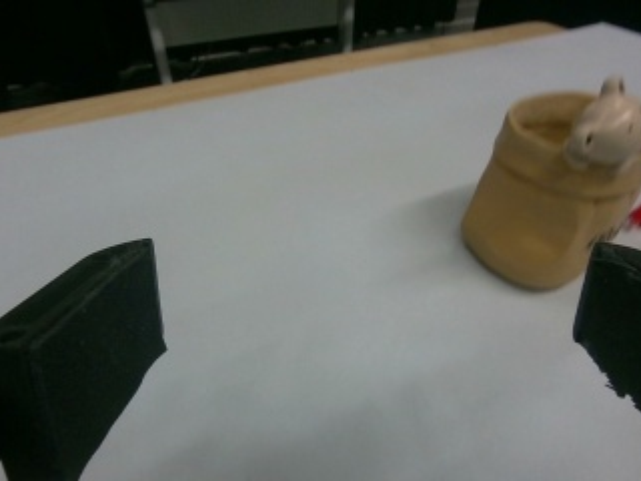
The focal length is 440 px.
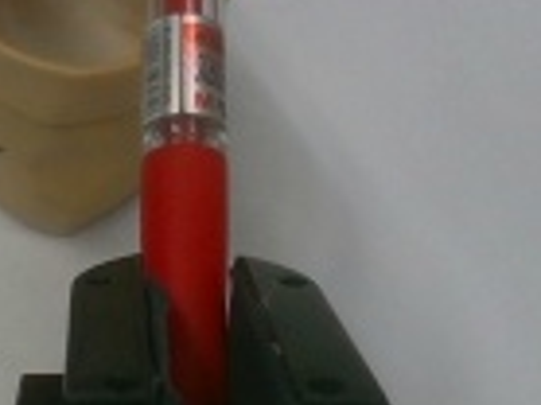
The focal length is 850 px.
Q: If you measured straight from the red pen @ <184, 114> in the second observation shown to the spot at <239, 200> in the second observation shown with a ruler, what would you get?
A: 15.4 cm
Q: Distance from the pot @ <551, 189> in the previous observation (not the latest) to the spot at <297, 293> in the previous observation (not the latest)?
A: 13.1 cm
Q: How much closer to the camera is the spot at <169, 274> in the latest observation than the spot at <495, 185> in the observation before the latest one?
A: 11.9 cm
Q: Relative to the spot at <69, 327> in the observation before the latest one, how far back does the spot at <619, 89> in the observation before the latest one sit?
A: 10.9 cm
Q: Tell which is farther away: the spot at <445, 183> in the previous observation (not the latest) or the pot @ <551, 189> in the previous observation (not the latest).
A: The spot at <445, 183> in the previous observation (not the latest)
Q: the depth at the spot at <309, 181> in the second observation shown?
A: 26.2 cm
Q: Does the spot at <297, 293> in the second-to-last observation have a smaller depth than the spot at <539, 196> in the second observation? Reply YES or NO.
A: YES
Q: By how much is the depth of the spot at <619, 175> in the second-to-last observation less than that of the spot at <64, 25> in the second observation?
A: 5.0 cm
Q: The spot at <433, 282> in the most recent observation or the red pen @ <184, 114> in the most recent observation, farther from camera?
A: The spot at <433, 282> in the most recent observation
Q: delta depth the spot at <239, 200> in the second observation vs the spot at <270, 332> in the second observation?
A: 16.7 cm
